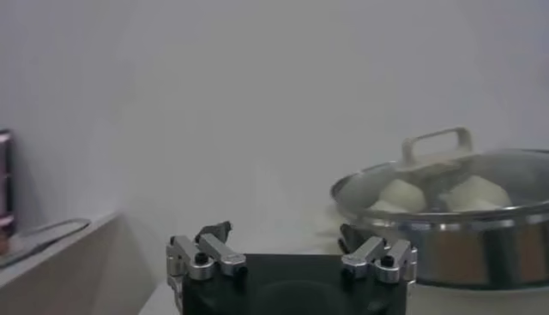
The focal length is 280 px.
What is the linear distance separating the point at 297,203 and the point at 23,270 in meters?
0.519

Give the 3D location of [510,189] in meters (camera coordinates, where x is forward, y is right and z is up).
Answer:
(0.401, 0.337, -0.044)

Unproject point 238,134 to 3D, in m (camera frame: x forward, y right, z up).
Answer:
(0.687, -0.092, 0.058)

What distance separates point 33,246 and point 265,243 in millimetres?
457

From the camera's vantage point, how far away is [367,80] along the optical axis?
66.6cm

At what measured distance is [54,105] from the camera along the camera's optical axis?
2.263 feet

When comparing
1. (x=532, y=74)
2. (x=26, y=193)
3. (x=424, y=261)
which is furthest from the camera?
(x=26, y=193)

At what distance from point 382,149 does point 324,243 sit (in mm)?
272

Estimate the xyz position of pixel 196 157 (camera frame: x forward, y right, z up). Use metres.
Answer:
(0.693, -0.194, 0.004)

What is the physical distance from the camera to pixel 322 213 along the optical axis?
2.296ft

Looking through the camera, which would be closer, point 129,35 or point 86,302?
point 129,35

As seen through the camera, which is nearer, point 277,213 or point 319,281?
point 319,281

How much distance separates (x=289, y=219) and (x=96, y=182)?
1.615ft

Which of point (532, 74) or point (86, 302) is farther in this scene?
point (86, 302)

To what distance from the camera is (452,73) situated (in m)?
0.649

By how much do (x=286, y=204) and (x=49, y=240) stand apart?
477mm

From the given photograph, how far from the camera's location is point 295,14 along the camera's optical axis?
0.655 meters

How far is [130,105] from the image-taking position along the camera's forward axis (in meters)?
0.686

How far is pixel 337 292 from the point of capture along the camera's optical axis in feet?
0.433

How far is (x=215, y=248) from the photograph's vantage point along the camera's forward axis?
164 mm

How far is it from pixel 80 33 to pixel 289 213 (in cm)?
67.1

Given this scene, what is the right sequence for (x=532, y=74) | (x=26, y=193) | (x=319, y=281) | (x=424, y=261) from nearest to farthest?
(x=319, y=281) → (x=424, y=261) → (x=532, y=74) → (x=26, y=193)

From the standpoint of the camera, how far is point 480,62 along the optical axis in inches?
25.22
